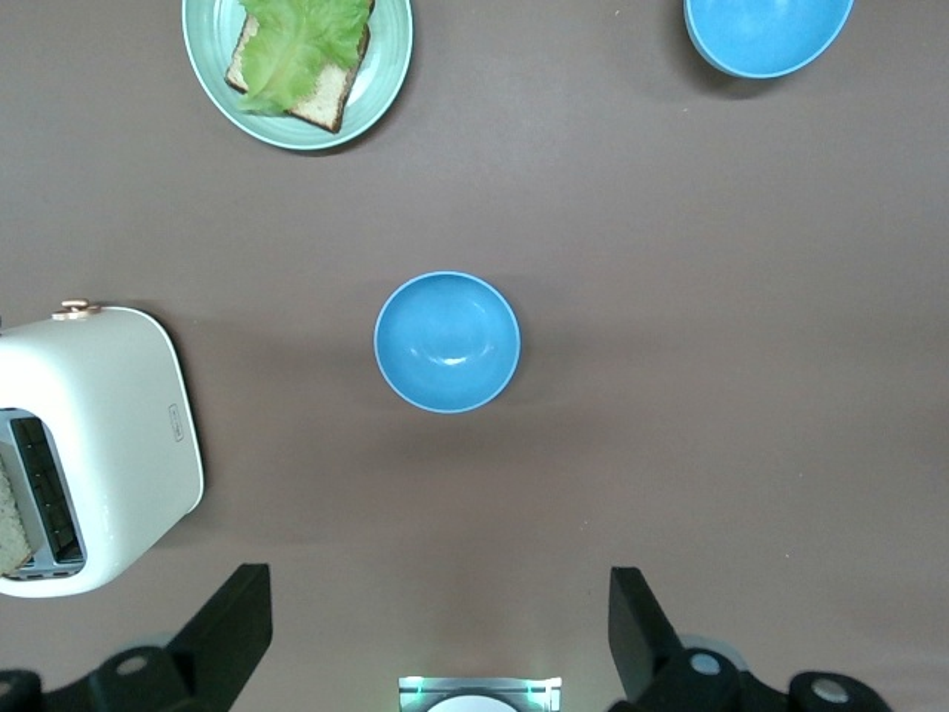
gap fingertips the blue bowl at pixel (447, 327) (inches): 16
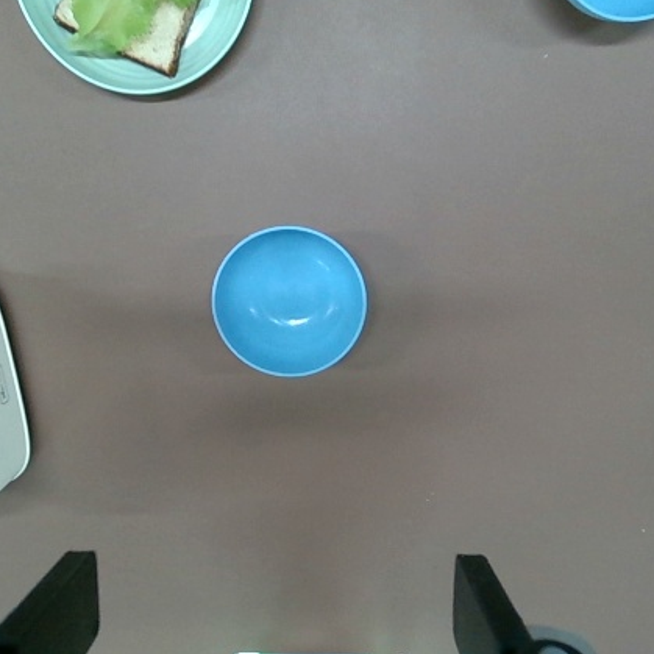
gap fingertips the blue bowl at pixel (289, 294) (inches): 16
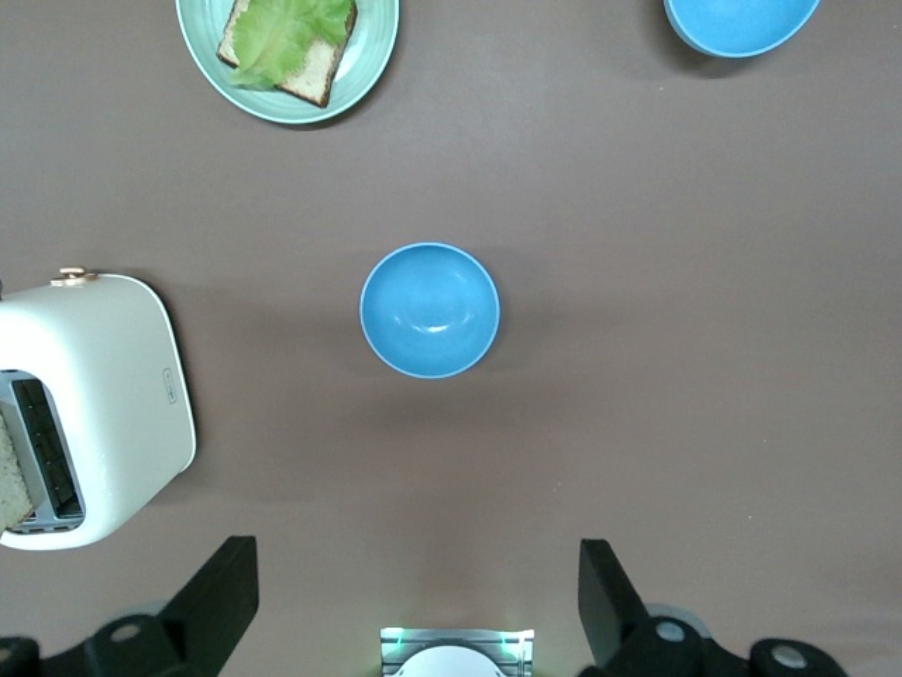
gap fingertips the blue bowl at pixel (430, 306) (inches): 16
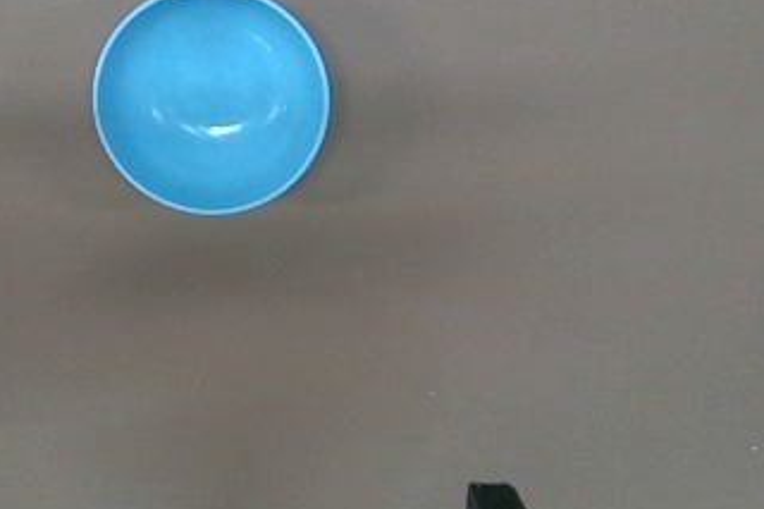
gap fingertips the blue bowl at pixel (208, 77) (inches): 16
